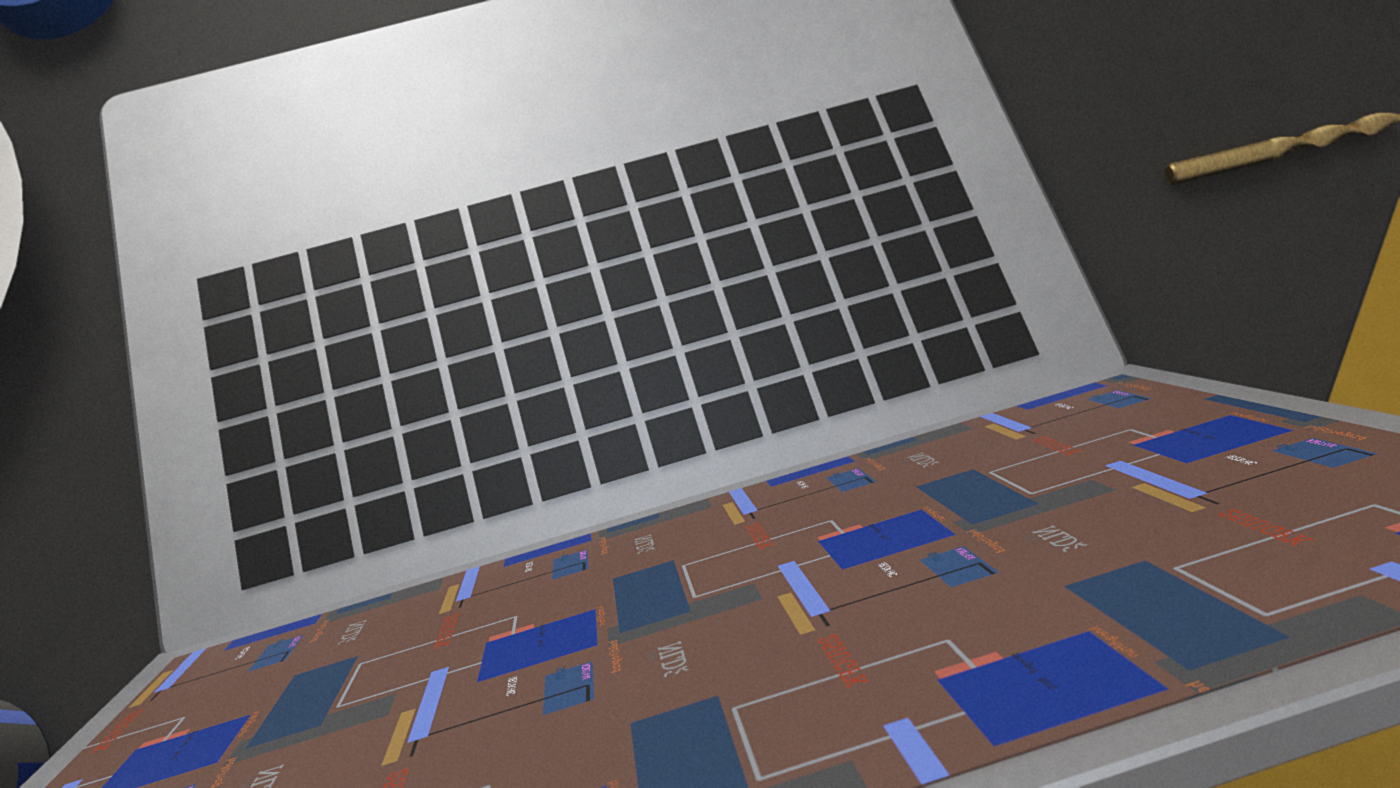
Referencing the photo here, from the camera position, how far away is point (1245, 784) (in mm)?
1166

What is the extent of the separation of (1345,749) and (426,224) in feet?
4.148

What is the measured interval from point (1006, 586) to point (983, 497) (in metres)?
0.054

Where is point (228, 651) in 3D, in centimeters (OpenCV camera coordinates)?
(-13.4, 7.3, 29.0)

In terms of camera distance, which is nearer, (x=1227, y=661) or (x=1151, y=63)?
(x=1227, y=661)

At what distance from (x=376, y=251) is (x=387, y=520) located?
0.096 meters

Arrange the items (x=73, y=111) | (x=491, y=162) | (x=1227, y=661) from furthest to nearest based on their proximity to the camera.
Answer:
(x=73, y=111), (x=491, y=162), (x=1227, y=661)

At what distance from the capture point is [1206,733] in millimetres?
134

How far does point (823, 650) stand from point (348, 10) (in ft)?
1.102

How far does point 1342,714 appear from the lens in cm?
13.5

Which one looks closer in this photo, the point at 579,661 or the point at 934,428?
the point at 579,661

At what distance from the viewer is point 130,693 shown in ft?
0.911

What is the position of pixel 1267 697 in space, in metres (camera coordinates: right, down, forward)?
(0.077, 0.041, 0.138)

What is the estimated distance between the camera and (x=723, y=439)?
12.84 inches

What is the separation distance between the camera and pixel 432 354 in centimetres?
33.8

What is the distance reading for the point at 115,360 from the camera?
35.4cm

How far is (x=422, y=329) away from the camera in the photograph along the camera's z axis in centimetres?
34.1
